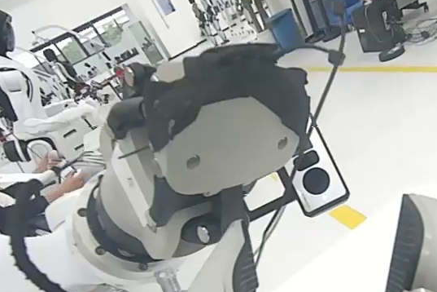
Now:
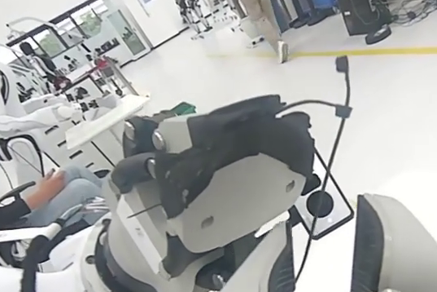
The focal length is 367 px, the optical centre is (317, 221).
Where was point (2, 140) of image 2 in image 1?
[22, 142]
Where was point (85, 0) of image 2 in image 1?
[108, 10]
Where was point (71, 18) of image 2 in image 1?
[93, 27]
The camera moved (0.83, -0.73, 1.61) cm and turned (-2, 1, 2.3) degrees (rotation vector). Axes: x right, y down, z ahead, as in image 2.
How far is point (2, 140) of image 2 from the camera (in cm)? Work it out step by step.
Match in image 1: (22, 142)
Lens distortion: small
Corrected for the turn = (22, 142) rotated by (2, -1, -2.3) degrees = (6, 140)
Disparity in x = 6 - 2 = 4 px, too small to triangulate
Estimated depth ~ 225.6 cm
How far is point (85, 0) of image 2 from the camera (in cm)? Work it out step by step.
Match in image 1: (108, 10)
Lens distortion: small
Corrected for the turn = (108, 10) rotated by (2, -1, -2.3) degrees = (86, -1)
Disparity in x = 86 - 85 = 1 px, too small to triangulate
Estimated depth ~ 505.0 cm
